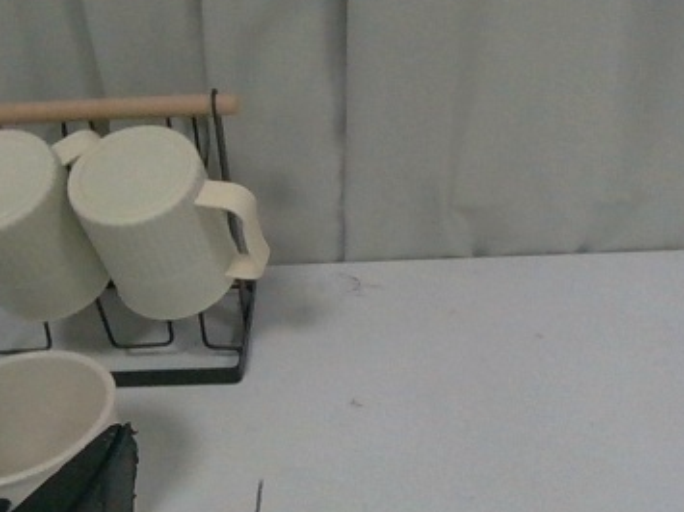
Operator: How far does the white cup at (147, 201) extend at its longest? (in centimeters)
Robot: 11.8
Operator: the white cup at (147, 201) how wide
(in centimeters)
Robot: 8.1
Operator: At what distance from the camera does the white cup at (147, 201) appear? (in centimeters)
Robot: 41.5
